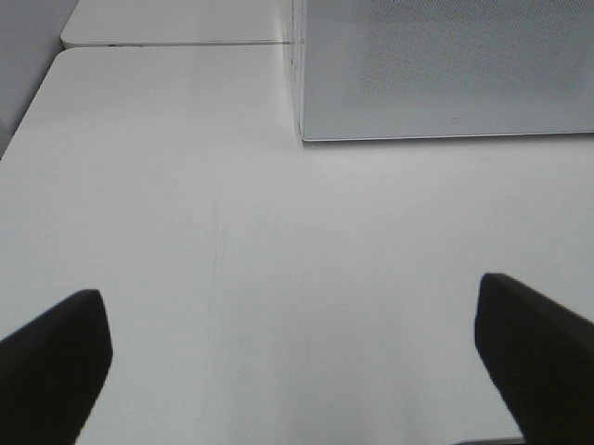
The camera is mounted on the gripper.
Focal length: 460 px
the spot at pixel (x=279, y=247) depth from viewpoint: 45 cm
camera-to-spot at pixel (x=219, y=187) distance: 50 cm
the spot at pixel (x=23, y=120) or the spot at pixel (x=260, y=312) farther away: The spot at pixel (x=23, y=120)
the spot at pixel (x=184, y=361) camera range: 38 cm
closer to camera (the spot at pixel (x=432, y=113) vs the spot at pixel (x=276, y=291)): The spot at pixel (x=276, y=291)
